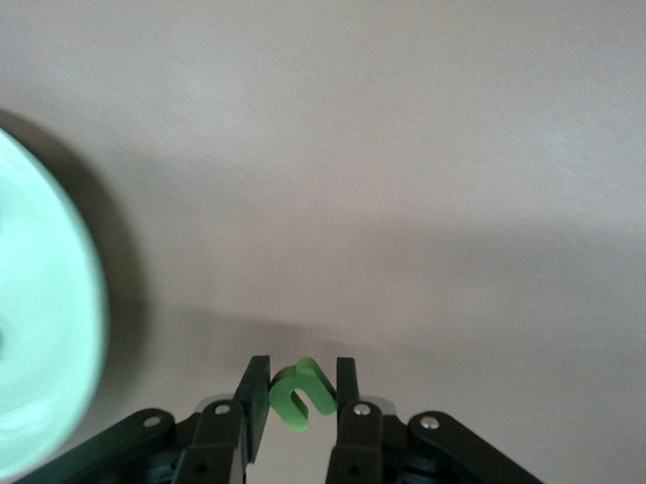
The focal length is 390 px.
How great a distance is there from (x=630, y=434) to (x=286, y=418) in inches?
6.72

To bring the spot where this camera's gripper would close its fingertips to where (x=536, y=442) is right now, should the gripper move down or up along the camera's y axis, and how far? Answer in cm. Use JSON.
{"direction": "down", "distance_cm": 3.7}

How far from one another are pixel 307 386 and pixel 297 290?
0.053 m

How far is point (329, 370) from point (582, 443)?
13.2 cm

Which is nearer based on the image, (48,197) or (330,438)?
(48,197)

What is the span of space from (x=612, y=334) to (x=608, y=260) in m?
0.036

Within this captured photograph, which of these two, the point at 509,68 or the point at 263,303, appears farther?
the point at 263,303

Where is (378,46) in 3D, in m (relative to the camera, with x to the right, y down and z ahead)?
(0.022, -0.087, 0.169)

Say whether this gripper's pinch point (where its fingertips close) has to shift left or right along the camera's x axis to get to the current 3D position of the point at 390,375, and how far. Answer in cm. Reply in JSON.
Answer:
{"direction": "right", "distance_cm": 4.2}

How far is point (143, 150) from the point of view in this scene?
0.186 m

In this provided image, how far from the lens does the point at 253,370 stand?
0.482ft

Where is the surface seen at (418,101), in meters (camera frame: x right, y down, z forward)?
(0.041, -0.064, 0.171)

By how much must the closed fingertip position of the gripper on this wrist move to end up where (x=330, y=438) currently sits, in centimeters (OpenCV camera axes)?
(1.3, 3.9, 4.1)

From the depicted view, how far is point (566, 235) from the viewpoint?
6.94 inches

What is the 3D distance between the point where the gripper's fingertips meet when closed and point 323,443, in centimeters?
6.0

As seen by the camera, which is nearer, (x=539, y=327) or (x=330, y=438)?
(x=539, y=327)

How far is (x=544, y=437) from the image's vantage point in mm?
195

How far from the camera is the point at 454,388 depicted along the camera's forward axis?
7.65 inches

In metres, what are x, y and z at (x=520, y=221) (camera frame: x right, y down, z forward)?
(0.088, -0.011, 0.177)

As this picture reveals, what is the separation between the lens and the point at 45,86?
0.606 ft

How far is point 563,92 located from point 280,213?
13.5cm

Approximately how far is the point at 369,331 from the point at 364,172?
0.077 m

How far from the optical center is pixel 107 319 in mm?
203

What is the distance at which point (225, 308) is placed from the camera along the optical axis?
0.645 feet

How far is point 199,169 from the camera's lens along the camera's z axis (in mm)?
185
